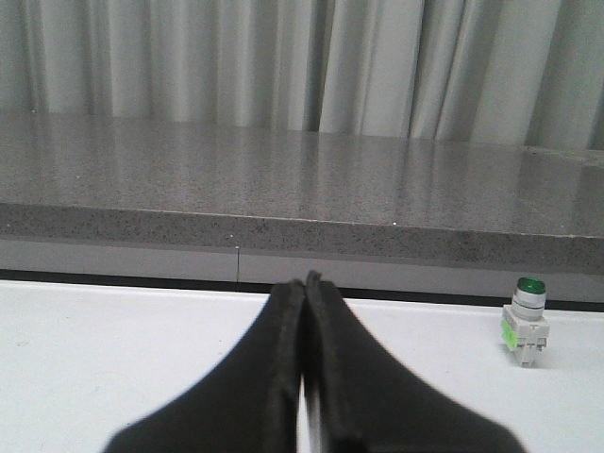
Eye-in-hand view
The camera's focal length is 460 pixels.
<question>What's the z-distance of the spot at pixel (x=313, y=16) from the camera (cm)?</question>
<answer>About 104.9 cm from the camera.</answer>
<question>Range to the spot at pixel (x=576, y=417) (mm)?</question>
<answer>Roughly 383 mm from the viewpoint.</answer>
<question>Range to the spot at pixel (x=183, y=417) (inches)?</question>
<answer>2.5 in or so.</answer>
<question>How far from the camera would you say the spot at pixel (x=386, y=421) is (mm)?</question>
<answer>Its depth is about 61 mm.</answer>
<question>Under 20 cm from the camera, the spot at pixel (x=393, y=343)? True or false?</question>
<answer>False</answer>
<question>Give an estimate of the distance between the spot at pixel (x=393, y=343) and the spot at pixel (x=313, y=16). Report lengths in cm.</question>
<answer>They're about 81.2 cm apart.</answer>
